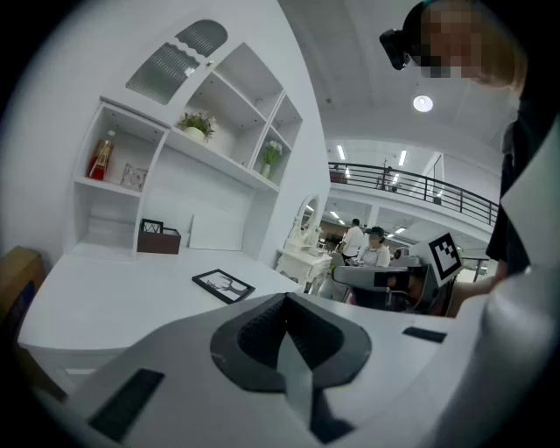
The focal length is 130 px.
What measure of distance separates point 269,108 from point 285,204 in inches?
34.72

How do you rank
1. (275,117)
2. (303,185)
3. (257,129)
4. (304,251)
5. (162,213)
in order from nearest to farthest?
(162,213)
(257,129)
(275,117)
(303,185)
(304,251)

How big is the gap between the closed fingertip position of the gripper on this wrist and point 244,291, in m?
0.44

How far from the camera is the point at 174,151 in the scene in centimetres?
51.4

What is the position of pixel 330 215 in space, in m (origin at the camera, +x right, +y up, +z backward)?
(1.941, 0.450, -5.110)

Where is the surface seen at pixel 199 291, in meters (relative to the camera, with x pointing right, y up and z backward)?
(-0.279, -0.222, -0.382)

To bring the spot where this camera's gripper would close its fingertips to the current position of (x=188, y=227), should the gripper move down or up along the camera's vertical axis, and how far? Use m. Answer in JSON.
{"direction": "up", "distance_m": 0.047}

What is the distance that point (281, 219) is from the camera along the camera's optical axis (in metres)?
1.38

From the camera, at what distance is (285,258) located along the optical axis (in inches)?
58.41

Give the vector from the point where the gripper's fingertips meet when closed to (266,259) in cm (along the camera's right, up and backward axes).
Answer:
(-17.0, -29.0, -125.1)

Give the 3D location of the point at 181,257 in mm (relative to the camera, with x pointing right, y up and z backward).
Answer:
(-484, -149, -541)

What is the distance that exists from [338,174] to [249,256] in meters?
4.52

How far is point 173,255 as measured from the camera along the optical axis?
0.53 meters

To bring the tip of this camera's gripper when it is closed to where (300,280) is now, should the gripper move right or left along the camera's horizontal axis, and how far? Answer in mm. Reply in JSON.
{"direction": "right", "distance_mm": 195}

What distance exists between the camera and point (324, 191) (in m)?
2.19

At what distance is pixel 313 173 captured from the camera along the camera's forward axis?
1.70 m

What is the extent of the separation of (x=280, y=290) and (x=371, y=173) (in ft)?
15.71

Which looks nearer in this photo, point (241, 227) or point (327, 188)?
point (241, 227)

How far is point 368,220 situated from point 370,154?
266.8cm

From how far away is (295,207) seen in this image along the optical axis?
1562mm

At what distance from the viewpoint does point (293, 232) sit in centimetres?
165.7

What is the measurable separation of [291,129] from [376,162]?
4864 millimetres

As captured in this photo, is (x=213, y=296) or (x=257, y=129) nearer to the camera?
(x=213, y=296)

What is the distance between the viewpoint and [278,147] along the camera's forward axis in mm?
783

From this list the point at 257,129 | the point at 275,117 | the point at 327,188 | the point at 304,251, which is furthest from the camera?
the point at 327,188

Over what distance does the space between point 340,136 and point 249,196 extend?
488.9cm

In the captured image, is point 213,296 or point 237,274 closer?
point 213,296
